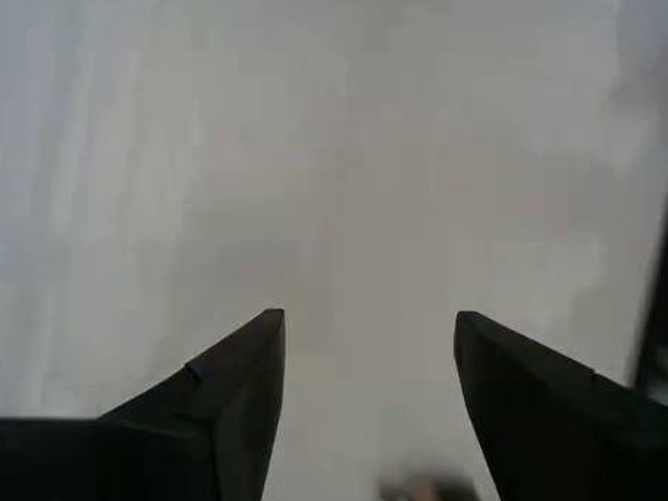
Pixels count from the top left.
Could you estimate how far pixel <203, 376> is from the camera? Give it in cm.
7.2cm
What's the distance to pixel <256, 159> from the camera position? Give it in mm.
280mm
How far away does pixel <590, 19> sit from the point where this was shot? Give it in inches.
13.3in
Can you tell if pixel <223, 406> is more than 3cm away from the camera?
yes
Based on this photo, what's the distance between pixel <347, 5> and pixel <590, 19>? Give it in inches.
7.1in
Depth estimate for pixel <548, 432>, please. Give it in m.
0.069m
